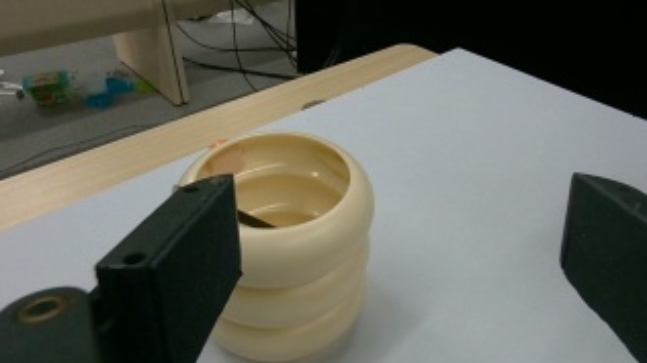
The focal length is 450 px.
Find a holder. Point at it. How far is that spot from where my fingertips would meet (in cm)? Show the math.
Where the fingertips would meet: at (404, 198), depth ≈ 11.4 cm
Holder: at (285, 238), depth ≈ 19.5 cm
Ahead = object depth - fingertip depth = 19.5 - 11.4 = 8.1 cm
Right of the fingertips ≈ -4.5 cm
Down from the fingertips ≈ 2.3 cm
Distance = sqrt(ahead^2 + right^2 + down^2) = sqrt(8.1^2 + (-4.5)^2 + 2.3^2) = 9.5 cm
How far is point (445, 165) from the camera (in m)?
0.414
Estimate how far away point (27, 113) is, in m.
1.666
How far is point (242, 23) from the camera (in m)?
2.458
